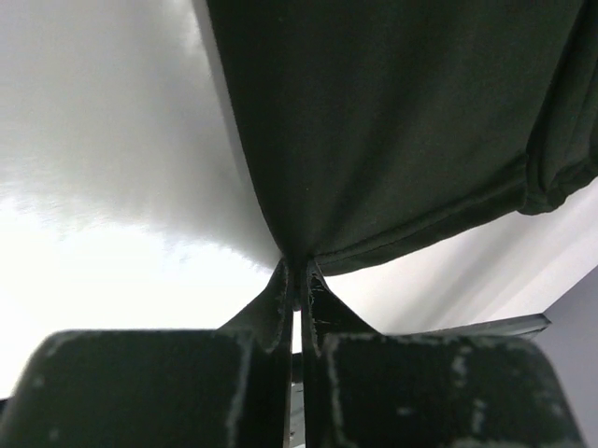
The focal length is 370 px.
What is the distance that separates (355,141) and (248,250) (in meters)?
0.055

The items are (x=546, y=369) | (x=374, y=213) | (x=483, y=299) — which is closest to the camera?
(x=546, y=369)

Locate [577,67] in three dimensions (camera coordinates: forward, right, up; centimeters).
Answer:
(15.0, 11.4, 6.6)

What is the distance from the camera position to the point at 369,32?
0.099 meters

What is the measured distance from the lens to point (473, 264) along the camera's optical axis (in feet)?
0.819

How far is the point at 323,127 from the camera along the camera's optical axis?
0.374 feet

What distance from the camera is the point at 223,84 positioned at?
9.1 centimetres

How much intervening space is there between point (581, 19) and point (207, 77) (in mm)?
143

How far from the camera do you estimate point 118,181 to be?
0.307ft

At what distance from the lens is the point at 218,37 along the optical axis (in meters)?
0.083

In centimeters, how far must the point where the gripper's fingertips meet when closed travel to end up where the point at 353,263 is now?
3.2

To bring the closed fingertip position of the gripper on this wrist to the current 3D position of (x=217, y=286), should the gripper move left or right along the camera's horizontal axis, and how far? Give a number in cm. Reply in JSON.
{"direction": "left", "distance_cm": 3.1}

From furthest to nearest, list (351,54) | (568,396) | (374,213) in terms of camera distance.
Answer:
1. (568,396)
2. (374,213)
3. (351,54)

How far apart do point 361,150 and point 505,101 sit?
2.55 inches

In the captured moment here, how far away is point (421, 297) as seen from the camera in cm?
24.7

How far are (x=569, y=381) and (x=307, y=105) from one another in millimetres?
601

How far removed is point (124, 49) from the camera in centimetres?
7.5

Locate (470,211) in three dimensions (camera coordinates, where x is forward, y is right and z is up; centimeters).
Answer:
(18.0, 8.4, 0.8)

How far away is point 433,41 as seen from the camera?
4.33 inches

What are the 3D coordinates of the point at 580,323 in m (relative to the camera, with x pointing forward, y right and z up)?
(0.499, 0.385, -0.133)

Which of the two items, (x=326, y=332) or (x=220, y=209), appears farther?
(x=220, y=209)

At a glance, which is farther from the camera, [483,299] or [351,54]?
[483,299]

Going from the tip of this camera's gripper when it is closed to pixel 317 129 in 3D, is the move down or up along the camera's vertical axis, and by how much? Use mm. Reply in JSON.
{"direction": "up", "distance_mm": 48}

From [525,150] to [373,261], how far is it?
9.4cm

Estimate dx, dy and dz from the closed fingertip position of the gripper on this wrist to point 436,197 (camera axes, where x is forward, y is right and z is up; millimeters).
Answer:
(15, 62, 31)

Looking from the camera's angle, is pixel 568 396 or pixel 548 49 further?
pixel 568 396

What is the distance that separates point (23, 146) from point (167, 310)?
0.077 meters
